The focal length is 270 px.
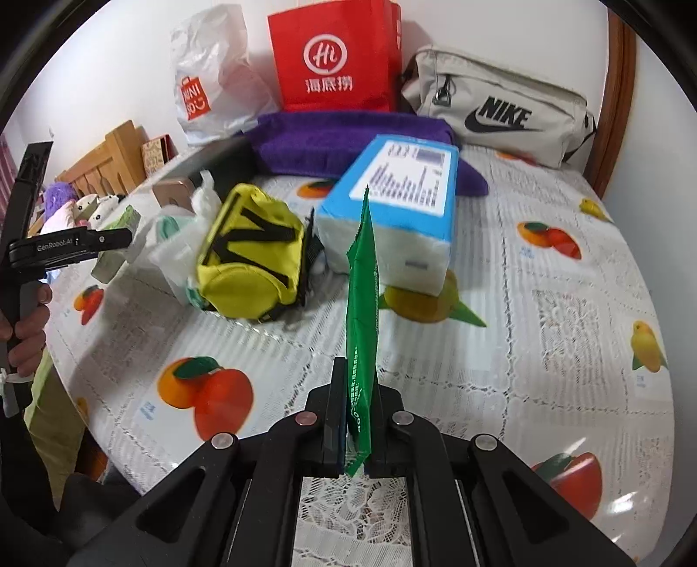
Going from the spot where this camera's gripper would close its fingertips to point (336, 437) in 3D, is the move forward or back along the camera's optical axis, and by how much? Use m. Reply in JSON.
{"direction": "back", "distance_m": 0.063}

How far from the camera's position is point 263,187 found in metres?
0.310

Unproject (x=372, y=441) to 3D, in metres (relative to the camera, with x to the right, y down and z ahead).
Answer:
(0.005, 0.040, 0.068)

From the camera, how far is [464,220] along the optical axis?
248mm

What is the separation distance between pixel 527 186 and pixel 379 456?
0.392 meters

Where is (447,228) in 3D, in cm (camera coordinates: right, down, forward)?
(5.7, -4.2, 15.5)

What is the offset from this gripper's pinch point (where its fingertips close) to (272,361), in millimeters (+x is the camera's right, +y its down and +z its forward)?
(-54, 5, 36)

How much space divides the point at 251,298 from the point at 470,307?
0.152 meters

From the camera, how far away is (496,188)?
29.1 centimetres

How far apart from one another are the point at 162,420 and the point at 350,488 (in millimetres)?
133

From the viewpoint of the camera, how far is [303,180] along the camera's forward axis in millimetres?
308

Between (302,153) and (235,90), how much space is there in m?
0.300

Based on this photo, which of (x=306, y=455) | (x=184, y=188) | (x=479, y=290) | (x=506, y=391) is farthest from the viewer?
(x=184, y=188)

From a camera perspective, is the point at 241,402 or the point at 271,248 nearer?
the point at 241,402

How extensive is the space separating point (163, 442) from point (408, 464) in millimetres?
165

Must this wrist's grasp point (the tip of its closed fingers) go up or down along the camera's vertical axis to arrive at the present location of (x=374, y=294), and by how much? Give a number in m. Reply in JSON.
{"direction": "up", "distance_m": 0.037}

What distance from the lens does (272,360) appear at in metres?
0.166

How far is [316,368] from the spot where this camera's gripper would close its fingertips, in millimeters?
41

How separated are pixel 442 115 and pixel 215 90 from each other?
43.4cm

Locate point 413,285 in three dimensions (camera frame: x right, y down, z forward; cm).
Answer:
(4.3, -0.8, 19.0)

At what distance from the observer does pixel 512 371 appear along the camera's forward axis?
148 millimetres

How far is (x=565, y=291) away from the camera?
0.607 feet

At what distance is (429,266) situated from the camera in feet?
0.557

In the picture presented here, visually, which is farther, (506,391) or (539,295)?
(539,295)

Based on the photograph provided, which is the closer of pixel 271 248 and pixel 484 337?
pixel 484 337

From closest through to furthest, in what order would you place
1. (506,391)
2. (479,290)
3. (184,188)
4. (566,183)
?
(506,391), (479,290), (184,188), (566,183)

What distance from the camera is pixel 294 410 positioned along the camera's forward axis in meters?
0.144
